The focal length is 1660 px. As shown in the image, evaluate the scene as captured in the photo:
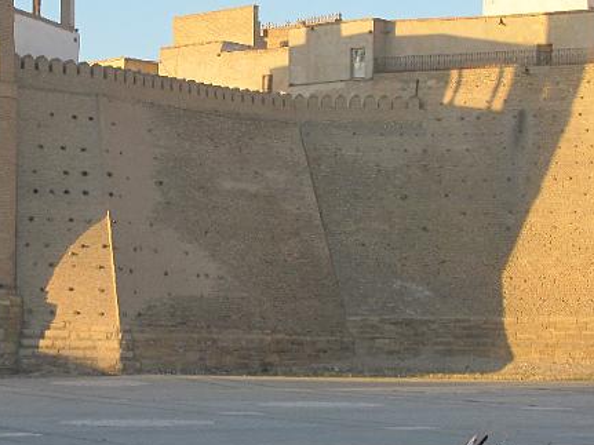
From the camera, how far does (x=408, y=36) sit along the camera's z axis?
137 feet

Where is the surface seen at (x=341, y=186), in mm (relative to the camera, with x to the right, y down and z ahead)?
(1002, -818, 38107)

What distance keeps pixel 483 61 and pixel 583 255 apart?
6944 millimetres

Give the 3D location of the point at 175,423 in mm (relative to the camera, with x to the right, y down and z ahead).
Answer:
(-1554, 2581, 21279)

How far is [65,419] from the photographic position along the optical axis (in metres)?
21.6

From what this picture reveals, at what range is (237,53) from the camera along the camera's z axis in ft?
150

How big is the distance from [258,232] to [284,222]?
3.09 feet

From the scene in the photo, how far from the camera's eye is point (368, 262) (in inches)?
1470

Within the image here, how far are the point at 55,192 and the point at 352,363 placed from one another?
26.3 feet

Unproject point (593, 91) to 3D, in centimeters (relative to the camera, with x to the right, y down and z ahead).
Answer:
(667, -296, 3802)

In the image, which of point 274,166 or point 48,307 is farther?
point 274,166

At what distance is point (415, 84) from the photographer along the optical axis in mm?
39624

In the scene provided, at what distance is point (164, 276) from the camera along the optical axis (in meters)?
34.0

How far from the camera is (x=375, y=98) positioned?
1535 inches

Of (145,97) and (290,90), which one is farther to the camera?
(290,90)

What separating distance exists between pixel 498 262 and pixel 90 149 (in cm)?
977

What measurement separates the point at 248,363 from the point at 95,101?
6.35m

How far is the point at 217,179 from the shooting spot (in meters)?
36.1

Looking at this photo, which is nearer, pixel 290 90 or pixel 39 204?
pixel 39 204

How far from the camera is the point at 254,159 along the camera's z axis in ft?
122

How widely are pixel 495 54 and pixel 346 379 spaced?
37.9 feet
